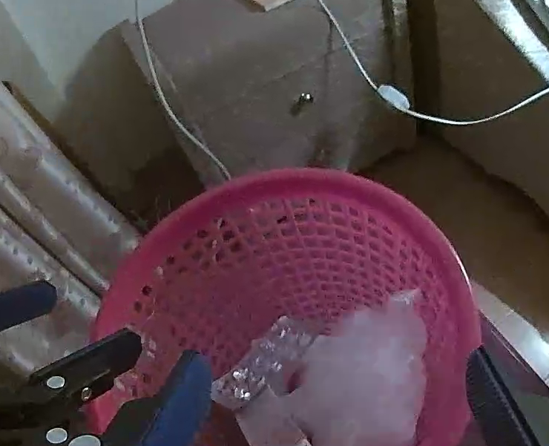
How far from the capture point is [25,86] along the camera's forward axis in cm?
76.0

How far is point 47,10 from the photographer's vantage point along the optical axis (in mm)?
770

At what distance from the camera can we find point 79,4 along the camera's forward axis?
0.795 m

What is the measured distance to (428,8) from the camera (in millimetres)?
702

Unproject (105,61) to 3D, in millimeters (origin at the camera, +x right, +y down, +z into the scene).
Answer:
(-373, -346, 904)

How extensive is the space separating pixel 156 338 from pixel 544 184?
683mm

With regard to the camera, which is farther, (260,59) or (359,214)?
(260,59)

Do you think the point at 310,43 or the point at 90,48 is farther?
the point at 90,48

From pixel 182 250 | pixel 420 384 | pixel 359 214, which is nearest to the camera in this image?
pixel 420 384

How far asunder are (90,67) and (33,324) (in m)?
0.554

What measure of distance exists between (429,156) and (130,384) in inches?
33.47

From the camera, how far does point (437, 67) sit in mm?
781

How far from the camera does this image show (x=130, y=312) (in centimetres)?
26.4

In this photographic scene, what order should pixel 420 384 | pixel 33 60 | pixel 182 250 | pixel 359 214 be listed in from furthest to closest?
pixel 33 60 → pixel 182 250 → pixel 359 214 → pixel 420 384

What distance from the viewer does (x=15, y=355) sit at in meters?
0.542

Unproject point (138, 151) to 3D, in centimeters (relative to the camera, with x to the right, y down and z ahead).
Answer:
(-33.6, -17.6, 108.0)

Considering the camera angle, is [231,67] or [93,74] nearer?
[231,67]

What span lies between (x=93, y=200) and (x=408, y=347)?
2.135 feet

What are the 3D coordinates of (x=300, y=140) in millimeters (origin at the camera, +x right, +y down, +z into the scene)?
(45, -150, 825)

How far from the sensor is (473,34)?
0.644m

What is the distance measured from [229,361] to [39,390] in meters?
0.213

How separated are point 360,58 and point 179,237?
0.589 metres

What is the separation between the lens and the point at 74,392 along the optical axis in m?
0.143
